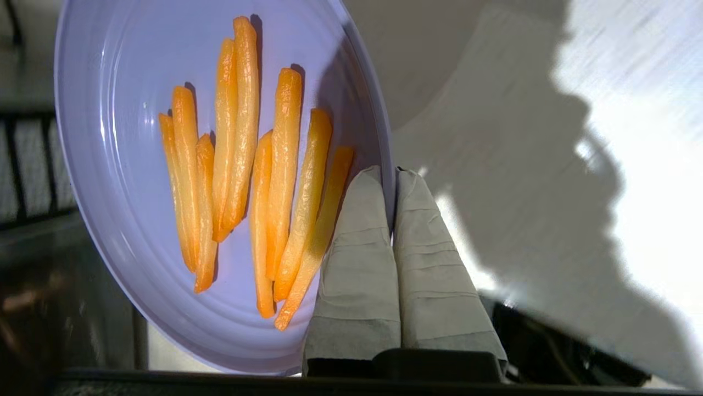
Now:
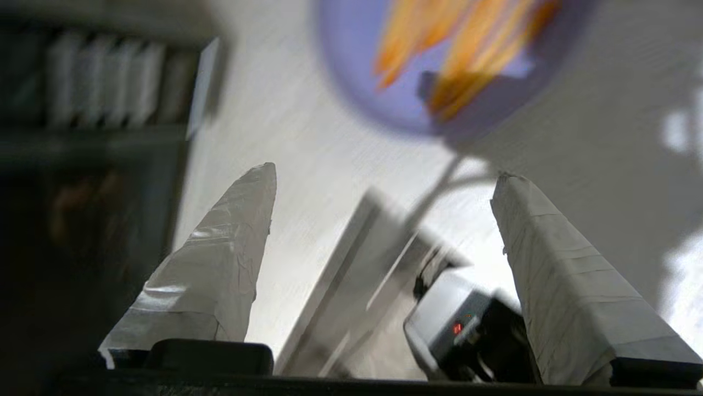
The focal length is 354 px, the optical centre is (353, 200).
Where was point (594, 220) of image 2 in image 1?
[599, 210]
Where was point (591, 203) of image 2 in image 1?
[590, 192]
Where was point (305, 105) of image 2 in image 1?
hidden
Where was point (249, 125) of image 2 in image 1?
hidden
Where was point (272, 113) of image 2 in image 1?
hidden
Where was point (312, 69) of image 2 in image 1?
hidden
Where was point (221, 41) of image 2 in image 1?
hidden
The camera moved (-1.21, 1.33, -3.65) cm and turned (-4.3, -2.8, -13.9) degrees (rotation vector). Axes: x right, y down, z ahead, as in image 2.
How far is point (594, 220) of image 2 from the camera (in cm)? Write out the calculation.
In image 1: (599, 210)
Lens distortion: small
Without the rotation = (599, 210) rotated by (4.3, 2.8, 13.9) degrees = (617, 246)
Shift in y = 246 - 220 = 26 px
Pixels from centre = 246 - 200 = 46 px
Depth = (focal length * move down - pixels from centre * move ahead) / shift = (354 * 1.33 - 46 * (-3.65)) / 26 = (470.82 - (-167.9)) / 26 = 638.72 / 26 = 24.6 cm
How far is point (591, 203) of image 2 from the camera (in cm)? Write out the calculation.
In image 1: (590, 192)
Lens distortion: small
Without the rotation = (590, 192) rotated by (4.3, 2.8, 13.9) degrees = (613, 226)
Shift in y = 226 - 203 = 23 px
Pixels from centre = 226 - 200 = 26 px
Depth = (focal length * move down - pixels from centre * move ahead) / shift = (354 * 1.33 - 26 * (-3.65)) / 23 = (470.82 - (-94.9)) / 23 = 565.72 / 23 = 24.6 cm
